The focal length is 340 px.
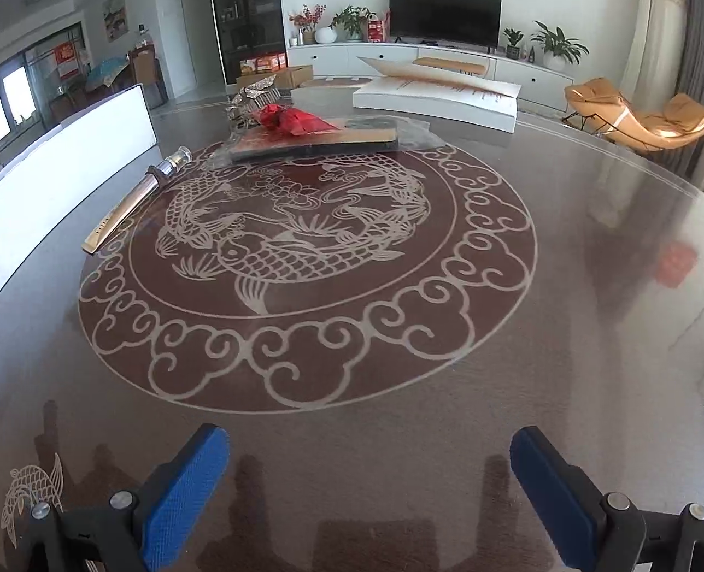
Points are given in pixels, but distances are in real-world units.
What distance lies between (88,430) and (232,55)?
3803 mm

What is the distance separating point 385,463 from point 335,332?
0.065 m

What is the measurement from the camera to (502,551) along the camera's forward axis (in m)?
0.083

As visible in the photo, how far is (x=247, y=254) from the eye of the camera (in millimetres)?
202

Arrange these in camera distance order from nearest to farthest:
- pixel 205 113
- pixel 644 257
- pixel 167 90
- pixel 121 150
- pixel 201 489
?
pixel 201 489, pixel 644 257, pixel 121 150, pixel 205 113, pixel 167 90

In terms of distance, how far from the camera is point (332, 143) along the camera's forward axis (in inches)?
11.19

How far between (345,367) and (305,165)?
0.204 m

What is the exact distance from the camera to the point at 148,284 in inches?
7.55

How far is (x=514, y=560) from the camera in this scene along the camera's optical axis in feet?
0.260

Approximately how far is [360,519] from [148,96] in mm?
4792

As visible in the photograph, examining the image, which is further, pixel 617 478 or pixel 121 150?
pixel 121 150

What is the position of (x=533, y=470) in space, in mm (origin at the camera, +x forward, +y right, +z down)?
(82, 57, 56)

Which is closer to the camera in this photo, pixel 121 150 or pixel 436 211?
pixel 436 211

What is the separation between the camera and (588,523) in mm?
47

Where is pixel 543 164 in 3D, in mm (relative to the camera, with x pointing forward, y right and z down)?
(287, 190, -130)

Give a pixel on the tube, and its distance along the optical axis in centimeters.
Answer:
(138, 202), 26.4 centimeters

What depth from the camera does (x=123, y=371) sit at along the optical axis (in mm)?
147

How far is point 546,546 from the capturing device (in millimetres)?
80
